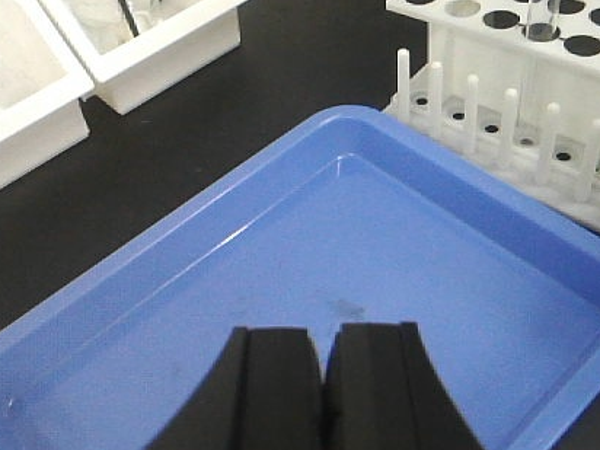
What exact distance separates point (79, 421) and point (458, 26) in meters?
0.334

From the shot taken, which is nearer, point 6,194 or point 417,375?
point 417,375

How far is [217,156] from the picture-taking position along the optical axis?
0.551m

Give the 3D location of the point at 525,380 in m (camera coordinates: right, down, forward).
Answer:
(0.123, 0.086, 0.394)

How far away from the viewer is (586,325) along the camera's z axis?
0.410 metres

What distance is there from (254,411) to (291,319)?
34.2cm

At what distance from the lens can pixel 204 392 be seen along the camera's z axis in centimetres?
10.2

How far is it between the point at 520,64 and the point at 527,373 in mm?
190

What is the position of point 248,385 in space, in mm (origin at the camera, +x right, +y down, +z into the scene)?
(-8, 24, 108)

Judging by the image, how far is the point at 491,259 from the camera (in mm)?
448

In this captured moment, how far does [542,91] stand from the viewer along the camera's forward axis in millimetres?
445

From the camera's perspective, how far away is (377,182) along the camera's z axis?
50.6 cm

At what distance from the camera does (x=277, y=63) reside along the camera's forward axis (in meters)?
0.621

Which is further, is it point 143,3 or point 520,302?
point 143,3

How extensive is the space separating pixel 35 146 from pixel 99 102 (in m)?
0.079

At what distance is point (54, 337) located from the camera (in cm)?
43.3

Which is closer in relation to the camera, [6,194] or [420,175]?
[420,175]

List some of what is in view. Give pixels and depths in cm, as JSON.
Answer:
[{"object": "blue tray", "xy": [309, 245], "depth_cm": 47.9}]
